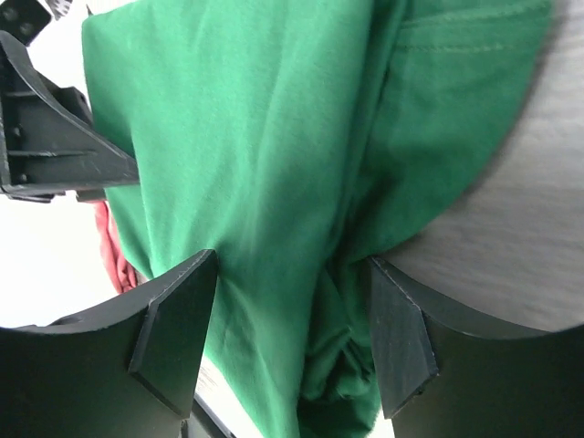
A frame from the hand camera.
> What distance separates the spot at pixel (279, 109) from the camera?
4.8 in
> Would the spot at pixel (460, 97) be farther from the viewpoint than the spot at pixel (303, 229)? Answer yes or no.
no
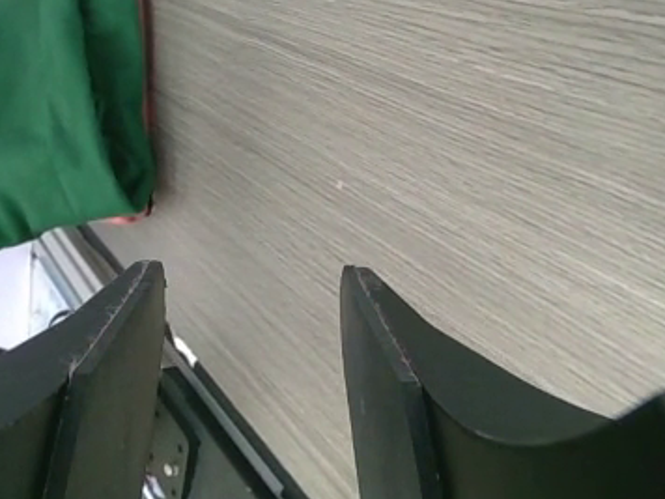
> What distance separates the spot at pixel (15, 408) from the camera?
2.7 in
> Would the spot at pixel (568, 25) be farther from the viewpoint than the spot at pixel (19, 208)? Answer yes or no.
no
